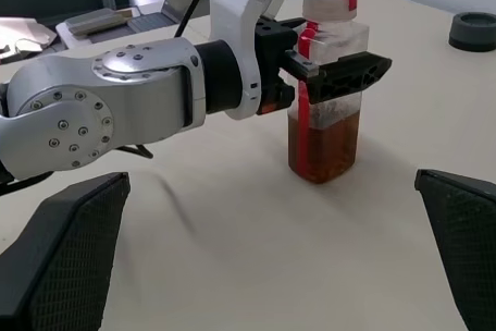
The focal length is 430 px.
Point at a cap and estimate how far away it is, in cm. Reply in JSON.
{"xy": [326, 2], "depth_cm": 28.7}
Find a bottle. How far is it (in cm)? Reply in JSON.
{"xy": [324, 129], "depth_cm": 33.4}
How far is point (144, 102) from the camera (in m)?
0.253
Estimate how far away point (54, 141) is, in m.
0.238
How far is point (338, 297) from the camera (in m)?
0.274
